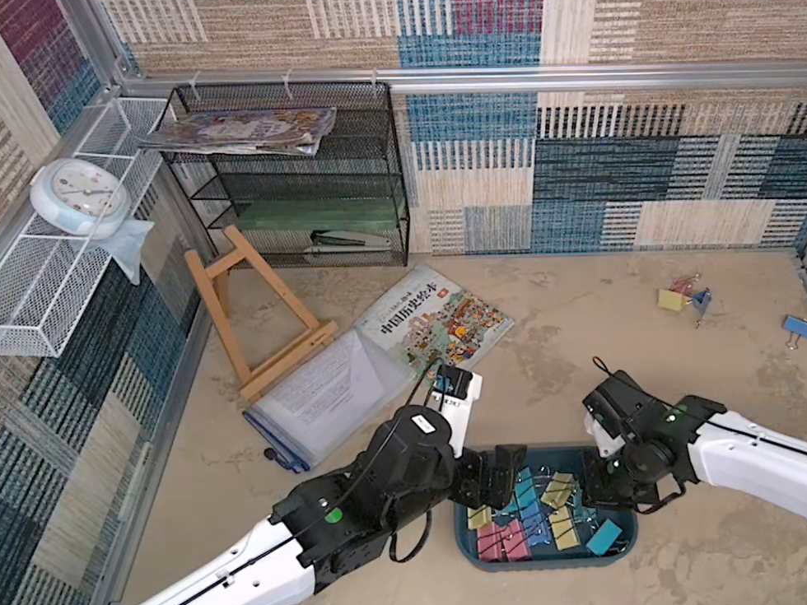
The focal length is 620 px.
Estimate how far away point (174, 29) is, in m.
0.895
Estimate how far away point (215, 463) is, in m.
0.961
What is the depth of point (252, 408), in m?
1.006
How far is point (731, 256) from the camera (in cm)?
125.3
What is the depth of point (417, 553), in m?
0.648
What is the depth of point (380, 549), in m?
0.564
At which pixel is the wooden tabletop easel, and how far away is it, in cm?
(253, 387), 99.2 cm
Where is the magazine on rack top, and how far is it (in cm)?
(299, 131), 88.4 cm
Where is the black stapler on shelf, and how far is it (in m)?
(321, 237), 1.124 m
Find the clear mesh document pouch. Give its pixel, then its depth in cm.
(318, 412), 100.5 cm
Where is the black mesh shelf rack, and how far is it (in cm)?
(342, 203), 110.3 cm
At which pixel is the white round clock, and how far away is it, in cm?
(95, 200), 77.2 cm
